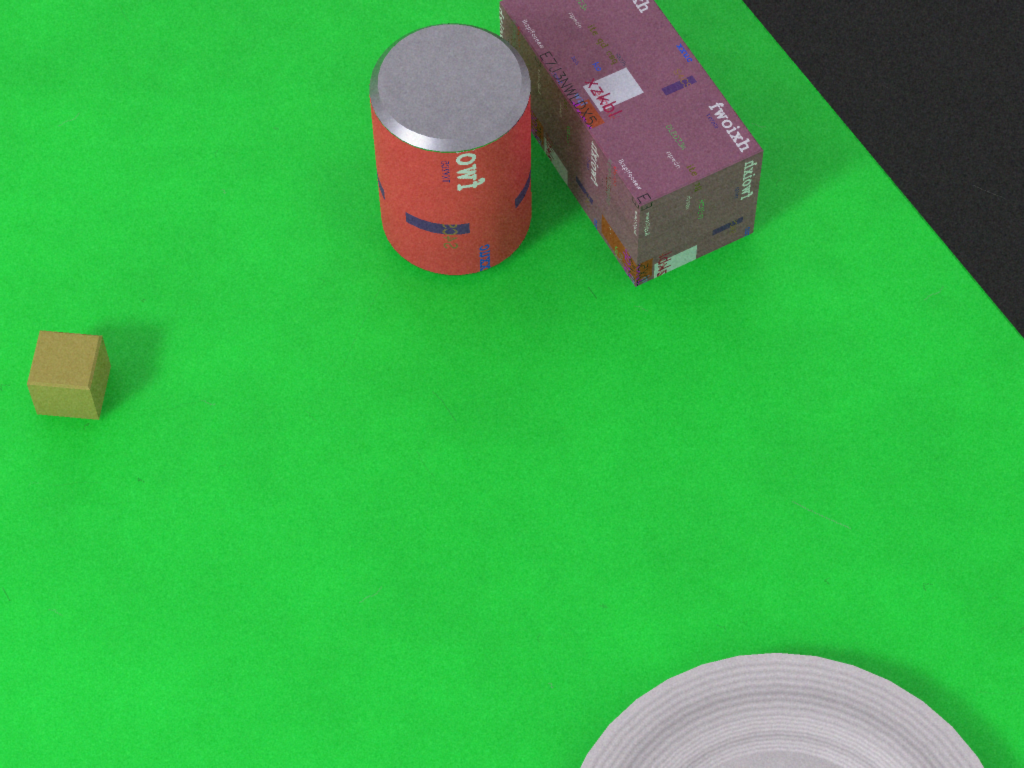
<question>How far is the box at (636, 129) to the block at (69, 374)?</question>
<answer>roughly 28.9 cm</answer>
<question>How far is the can at (453, 147) to the surface at (226, 730)?</question>
<answer>roughly 27.9 cm</answer>
<question>How far is the surface at (695, 165) to the surface at (374, 82)?</question>
<answer>roughly 15.5 cm</answer>
<question>How far is the surface at (520, 19) to the surface at (634, 32)?</question>
<answer>roughly 5.6 cm</answer>
<question>How far is the surface at (520, 746) to the surface at (383, 709)?</question>
<answer>roughly 6.3 cm</answer>
<question>From this vantage point, how far off is the block at (69, 374)?</question>
<answer>roughly 116.9 cm</answer>
<question>How far is the can at (453, 147) from where the picture was taken?</question>
<answer>roughly 113.8 cm</answer>
<question>What's the camera's distance to the box at (636, 129)?</question>
<answer>roughly 118.9 cm</answer>
